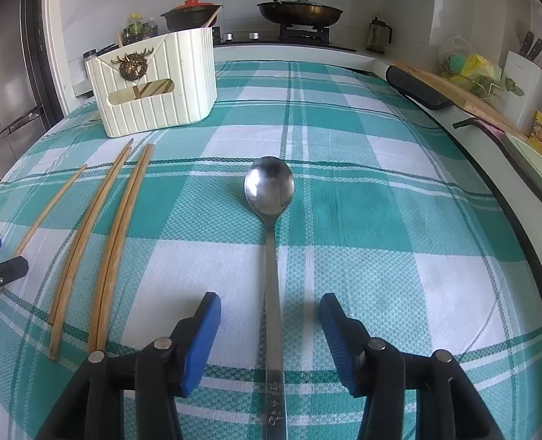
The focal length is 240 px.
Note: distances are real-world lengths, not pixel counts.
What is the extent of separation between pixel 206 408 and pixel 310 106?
35.5 centimetres

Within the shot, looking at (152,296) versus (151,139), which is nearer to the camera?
(152,296)

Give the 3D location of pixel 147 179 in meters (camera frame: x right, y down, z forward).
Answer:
(-0.115, -0.039, 0.198)

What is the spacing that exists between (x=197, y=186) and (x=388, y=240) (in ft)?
0.503

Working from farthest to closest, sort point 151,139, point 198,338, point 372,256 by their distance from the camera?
point 151,139 > point 372,256 > point 198,338

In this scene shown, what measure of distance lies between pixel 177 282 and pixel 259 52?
663mm

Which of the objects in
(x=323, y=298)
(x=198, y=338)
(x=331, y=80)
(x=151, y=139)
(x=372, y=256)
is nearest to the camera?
(x=198, y=338)

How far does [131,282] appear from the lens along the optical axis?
127 millimetres

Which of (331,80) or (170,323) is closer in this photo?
(170,323)

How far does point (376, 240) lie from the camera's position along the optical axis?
0.495 ft

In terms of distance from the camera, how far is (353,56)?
535 millimetres

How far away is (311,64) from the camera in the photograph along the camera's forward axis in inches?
21.67

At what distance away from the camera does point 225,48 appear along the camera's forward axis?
0.540m

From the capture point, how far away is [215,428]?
0.075 metres

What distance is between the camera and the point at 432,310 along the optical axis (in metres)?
0.114

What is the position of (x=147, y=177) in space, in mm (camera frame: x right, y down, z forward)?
(-116, -41, 200)

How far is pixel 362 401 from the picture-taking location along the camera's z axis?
83mm

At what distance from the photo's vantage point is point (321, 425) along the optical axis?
77 mm

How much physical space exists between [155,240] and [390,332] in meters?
0.160

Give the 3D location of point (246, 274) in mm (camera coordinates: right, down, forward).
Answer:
(-14, 31, 134)

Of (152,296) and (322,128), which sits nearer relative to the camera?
(152,296)

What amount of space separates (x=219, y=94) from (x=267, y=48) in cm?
33.4

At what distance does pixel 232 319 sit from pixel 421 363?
9.3cm
